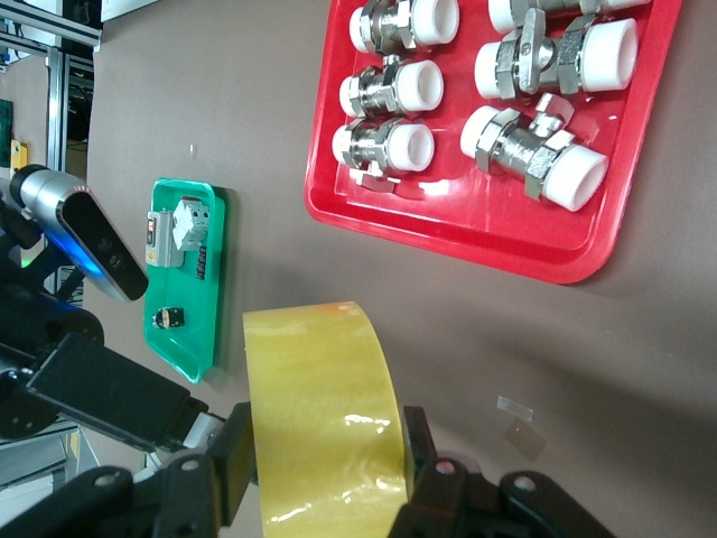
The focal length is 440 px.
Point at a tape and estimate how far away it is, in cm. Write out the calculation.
Location: (325, 411)
Edge pixels: (254, 430), (398, 416)
Apparent size = √((398 - 254)² + (430 - 416)²) = 145 px
True size ≈ 4.7 cm
Depth = focal length × true size / apparent size = 440 × 4.7 / 145 = 14.3 cm
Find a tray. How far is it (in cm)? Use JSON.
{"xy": [452, 210], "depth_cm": 39.4}
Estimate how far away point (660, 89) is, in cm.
28.3
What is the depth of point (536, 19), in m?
0.274
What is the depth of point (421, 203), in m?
0.417
